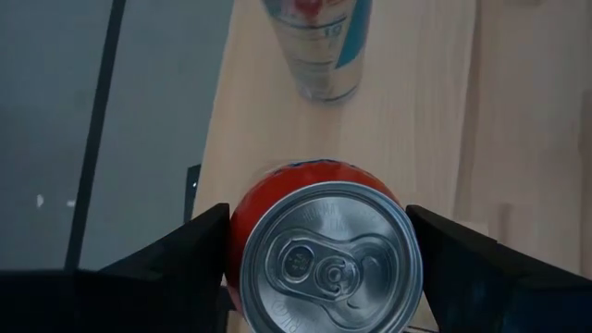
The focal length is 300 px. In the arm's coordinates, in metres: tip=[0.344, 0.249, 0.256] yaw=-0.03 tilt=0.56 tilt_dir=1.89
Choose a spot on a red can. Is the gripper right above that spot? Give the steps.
Red can: pixel (301, 175)
Going straight down, the gripper lands at: (325, 221)
Error right in the image ≈ -0.005 m
Error up in the image ≈ 0.014 m
Image right, in the arm's axes = (cos(yaw), sin(yaw)) = (cos(-0.03), sin(-0.03)) = (1.000, -0.030)
Image up, in the arm's axes = (-sin(yaw), cos(yaw)) = (0.030, 1.000)
Move = error right × image right + error up × image up = -0.005 × (1.000, -0.030) + 0.014 × (0.030, 1.000) = (-0.005, 0.014) m
Target = tip + move = (0.344, 0.249) + (-0.005, 0.014) = (0.339, 0.263) m
Distance to move = √((-0.005)² + 0.014²) = 0.015 m
Lined up (within 0.02 m)? 0.015 < 0.02, so yes
